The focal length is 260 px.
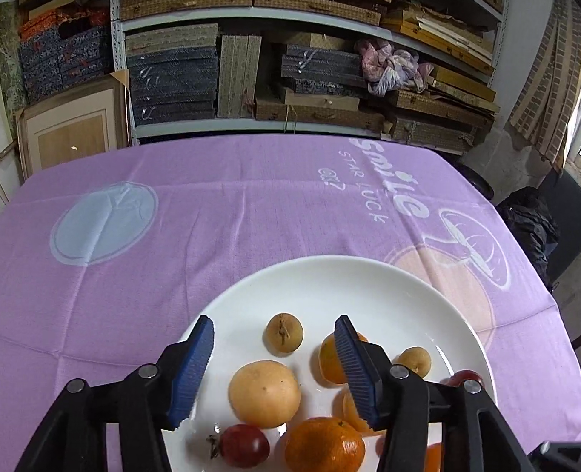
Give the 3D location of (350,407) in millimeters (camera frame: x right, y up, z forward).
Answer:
(40, -107, 137)

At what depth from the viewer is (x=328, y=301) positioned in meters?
0.215

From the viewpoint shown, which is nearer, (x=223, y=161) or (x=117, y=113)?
(x=223, y=161)

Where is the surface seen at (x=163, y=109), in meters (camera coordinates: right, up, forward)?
(-0.563, 0.587, 0.986)

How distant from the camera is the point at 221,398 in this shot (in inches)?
5.96

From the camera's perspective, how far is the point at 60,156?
803 millimetres

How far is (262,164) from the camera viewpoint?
1.290 feet

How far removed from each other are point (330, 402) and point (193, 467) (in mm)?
107

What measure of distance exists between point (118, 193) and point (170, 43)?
0.911 metres

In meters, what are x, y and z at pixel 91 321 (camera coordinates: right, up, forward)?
(-0.184, -0.077, 0.181)

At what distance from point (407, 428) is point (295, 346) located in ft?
0.431

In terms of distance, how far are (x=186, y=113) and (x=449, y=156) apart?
146.4 centimetres

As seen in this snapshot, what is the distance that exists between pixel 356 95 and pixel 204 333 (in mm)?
1248

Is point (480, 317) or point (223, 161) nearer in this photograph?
point (480, 317)

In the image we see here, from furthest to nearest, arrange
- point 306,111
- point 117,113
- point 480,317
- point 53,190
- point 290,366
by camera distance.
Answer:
point 306,111, point 117,113, point 53,190, point 480,317, point 290,366

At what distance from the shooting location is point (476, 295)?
0.858 ft

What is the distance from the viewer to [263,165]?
0.389m

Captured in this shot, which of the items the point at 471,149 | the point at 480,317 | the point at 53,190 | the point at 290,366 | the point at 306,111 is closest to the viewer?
the point at 290,366

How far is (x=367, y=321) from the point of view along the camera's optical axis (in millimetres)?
213

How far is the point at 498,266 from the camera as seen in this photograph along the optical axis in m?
0.305

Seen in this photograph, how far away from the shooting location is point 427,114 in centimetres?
109.5

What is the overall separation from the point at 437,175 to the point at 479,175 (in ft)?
4.139

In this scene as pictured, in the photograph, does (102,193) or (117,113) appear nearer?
(102,193)
